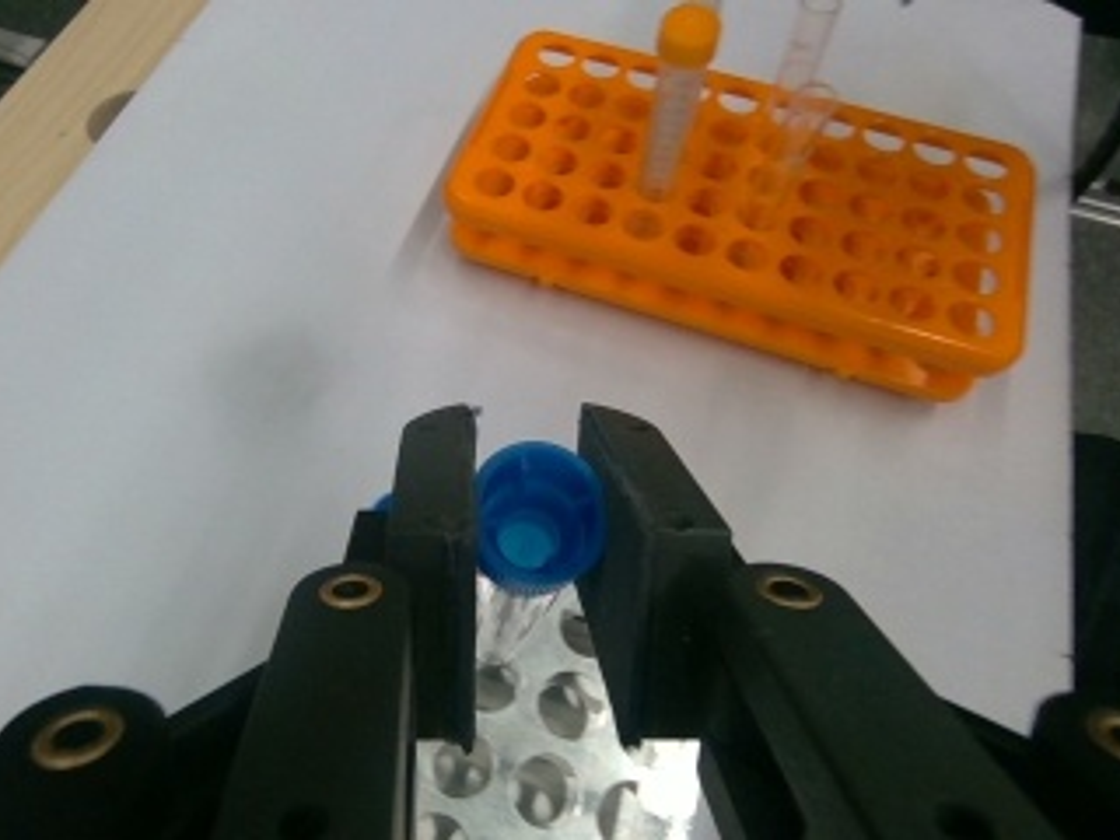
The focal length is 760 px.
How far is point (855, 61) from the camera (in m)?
0.431
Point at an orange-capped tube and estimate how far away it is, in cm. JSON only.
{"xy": [659, 166], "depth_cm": 31.1}
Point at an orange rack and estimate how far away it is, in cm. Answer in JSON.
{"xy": [869, 288], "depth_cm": 31.2}
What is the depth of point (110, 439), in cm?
33.5
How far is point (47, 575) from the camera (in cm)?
30.7
